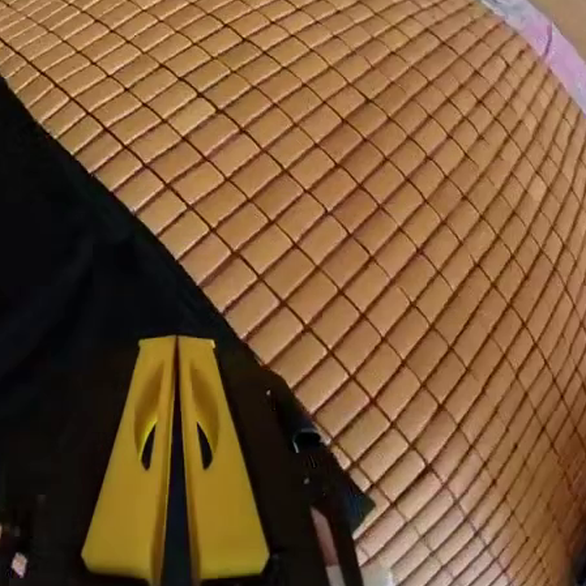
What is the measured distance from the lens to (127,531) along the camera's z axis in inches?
2.05

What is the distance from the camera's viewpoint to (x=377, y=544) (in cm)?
25.6

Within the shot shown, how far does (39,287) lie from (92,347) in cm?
6.0

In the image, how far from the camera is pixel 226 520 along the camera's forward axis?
0.197 ft

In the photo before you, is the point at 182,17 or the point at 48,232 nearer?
the point at 48,232

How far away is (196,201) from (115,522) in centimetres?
24.5

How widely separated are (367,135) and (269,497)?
334 mm

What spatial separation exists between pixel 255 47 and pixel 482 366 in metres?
0.353

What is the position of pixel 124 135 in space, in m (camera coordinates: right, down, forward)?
(-0.126, -0.131, 0.262)

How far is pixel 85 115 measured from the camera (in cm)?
25.7

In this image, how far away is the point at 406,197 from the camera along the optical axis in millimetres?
328

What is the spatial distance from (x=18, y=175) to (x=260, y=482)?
292 millimetres

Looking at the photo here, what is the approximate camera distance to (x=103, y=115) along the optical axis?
261 mm

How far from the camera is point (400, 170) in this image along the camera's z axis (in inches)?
13.07

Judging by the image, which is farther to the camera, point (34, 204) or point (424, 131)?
point (424, 131)

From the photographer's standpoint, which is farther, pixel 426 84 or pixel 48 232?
pixel 426 84

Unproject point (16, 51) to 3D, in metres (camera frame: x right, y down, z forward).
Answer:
(-0.247, -0.256, 0.253)

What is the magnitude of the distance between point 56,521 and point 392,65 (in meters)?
0.453

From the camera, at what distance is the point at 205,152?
27.8 cm

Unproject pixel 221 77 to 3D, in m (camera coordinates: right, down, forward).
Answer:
(-0.052, -0.195, 0.302)

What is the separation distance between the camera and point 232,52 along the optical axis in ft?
1.027
